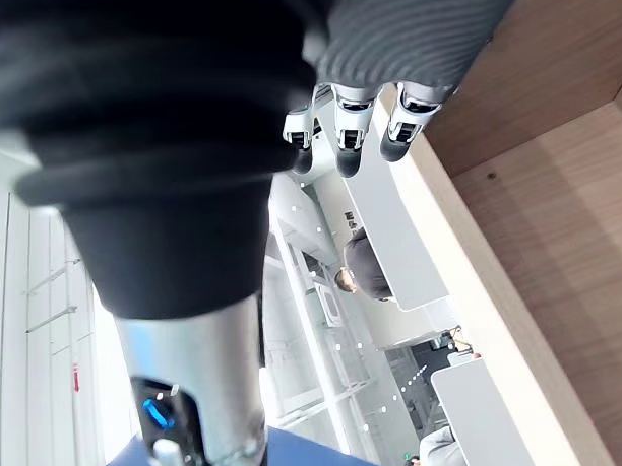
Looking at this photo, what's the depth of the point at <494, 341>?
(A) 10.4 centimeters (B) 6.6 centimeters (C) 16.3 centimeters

(A)

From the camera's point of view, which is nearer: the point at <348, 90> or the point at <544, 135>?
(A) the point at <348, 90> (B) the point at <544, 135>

(A)

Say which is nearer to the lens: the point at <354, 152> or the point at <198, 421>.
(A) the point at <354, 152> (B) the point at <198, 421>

(B)

